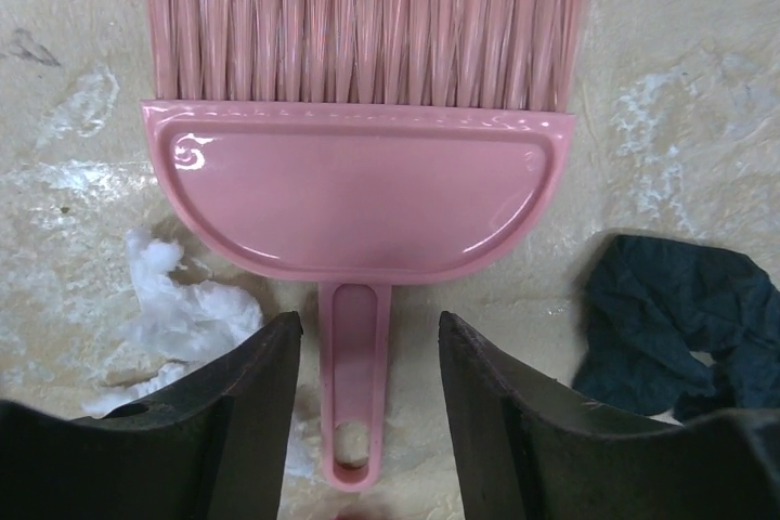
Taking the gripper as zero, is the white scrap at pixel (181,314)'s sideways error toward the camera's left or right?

Left

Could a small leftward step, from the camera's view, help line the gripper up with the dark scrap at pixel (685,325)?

No

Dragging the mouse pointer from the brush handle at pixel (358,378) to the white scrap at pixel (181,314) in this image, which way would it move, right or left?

Left

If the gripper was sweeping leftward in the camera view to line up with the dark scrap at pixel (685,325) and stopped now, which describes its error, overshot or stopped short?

Overshot

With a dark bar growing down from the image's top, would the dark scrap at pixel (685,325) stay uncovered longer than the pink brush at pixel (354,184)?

Yes

